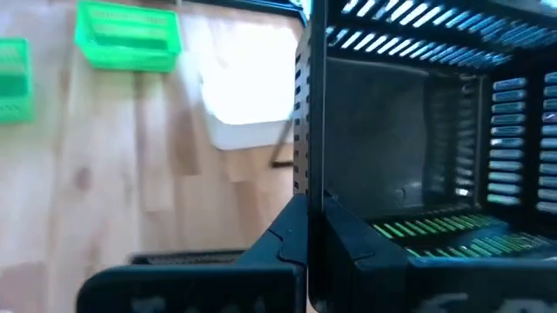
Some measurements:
Estimate how far from the lens the spot at [312, 194] is. [cm] Answer: 9.4 centimetres
How far away does the spot at [462, 142] sit from the point where this was shot? [cm] Answer: 24.2 centimetres
Which sits further from the lens, the spot at [482, 190] or the spot at [80, 269]? Answer: The spot at [80, 269]
the camera and the spot at [417, 88] less than 10 centimetres apart? Yes or no? Answer: No
What's the camera's distance to the spot at [386, 81]? [cm] Answer: 21.8 centimetres
What's the depth of the spot at [32, 251] in this frame? [cm] Answer: 31.4 centimetres
